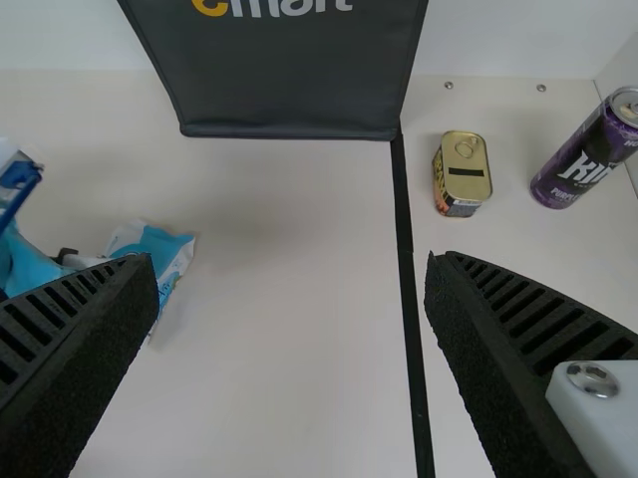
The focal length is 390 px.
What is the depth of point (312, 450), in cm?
38.3
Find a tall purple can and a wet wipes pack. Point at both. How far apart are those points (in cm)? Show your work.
Tall purple can: pixel (605, 139), depth ≈ 38.9 cm
Wet wipes pack: pixel (171, 251), depth ≈ 41.9 cm
Gap in the image plane ≈ 45.9 cm
Depth gap = 41.9 - 38.9 = 3.0 cm
Total distance = √(gap in the image plane² + depth gap²) = √(45.9² + 3.0²) = 46.0 cm
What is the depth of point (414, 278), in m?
0.46
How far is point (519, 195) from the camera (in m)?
0.51
